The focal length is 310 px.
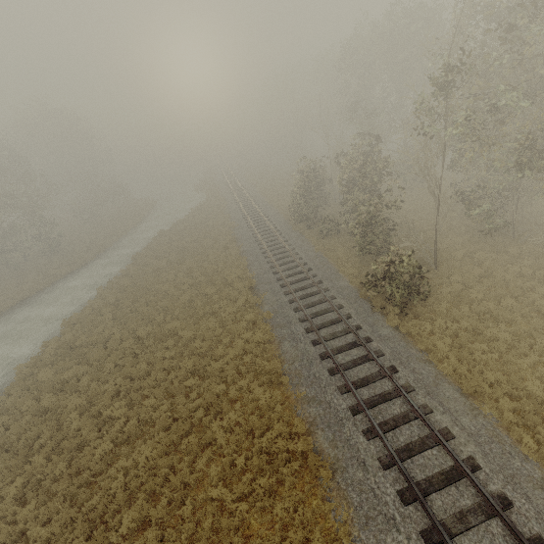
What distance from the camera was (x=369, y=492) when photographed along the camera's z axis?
9119 mm

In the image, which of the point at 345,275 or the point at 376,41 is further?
the point at 376,41

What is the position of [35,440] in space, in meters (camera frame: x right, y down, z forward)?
(-10.23, 7.31, 14.52)

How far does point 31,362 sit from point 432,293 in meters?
23.3

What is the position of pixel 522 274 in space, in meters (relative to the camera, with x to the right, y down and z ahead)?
(13.74, 0.15, 16.44)

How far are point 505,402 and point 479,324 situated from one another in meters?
3.90

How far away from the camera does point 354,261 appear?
21332 millimetres

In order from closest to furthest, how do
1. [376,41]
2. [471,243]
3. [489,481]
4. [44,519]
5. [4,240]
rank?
[489,481], [44,519], [471,243], [376,41], [4,240]

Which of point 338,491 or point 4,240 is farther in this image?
point 4,240

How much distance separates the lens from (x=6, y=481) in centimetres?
1278

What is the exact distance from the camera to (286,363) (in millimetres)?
14405

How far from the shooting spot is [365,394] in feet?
38.5

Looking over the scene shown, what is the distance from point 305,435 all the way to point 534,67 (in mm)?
18228

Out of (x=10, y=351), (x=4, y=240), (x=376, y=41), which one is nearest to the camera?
(x=10, y=351)

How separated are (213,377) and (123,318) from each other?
10380mm

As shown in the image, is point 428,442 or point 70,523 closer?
point 428,442

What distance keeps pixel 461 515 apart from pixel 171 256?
27291 mm

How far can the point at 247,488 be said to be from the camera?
10.4m

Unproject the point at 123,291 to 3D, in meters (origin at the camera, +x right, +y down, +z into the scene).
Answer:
(-11.87, 1.52, 25.93)

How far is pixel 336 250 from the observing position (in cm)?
2384

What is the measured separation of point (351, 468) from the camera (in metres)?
9.81

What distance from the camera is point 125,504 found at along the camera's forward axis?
1111 centimetres

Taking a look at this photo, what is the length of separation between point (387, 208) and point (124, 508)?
62.2 ft
